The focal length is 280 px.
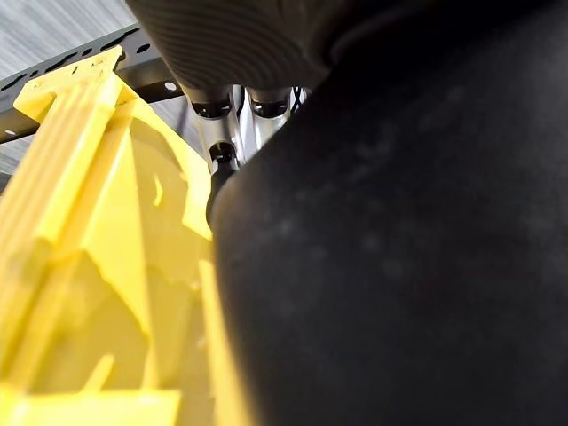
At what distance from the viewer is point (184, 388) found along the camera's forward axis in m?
0.153

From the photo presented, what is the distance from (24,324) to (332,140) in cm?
12.7

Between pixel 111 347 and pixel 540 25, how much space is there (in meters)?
0.163

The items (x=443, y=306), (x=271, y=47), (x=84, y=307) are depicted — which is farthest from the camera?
(x=84, y=307)

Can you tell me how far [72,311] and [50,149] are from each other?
8.0 centimetres

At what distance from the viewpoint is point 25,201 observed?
122 mm

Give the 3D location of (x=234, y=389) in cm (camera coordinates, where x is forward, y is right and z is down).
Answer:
(5.8, -1.1, 3.3)

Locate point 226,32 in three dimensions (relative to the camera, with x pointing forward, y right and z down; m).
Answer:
(0.065, -0.015, -0.046)

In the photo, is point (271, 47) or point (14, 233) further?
point (14, 233)

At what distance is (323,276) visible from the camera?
0.048m

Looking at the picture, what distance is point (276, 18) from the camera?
0.060 meters

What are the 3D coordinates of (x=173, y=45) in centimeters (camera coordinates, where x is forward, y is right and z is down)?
(7.2, -3.0, -4.7)

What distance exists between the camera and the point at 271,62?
7.2 cm

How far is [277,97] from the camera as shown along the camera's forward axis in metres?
0.108

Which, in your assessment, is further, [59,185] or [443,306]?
[59,185]

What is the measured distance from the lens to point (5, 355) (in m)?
0.096

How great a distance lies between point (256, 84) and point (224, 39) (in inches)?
0.61

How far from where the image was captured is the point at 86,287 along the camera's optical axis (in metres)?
0.115

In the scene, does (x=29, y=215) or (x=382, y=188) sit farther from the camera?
(x=29, y=215)

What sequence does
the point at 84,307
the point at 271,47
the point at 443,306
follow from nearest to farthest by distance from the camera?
the point at 443,306
the point at 271,47
the point at 84,307

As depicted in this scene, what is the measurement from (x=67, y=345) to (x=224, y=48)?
0.392ft

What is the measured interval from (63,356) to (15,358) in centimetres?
1.4

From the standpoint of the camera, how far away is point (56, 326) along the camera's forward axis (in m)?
0.104
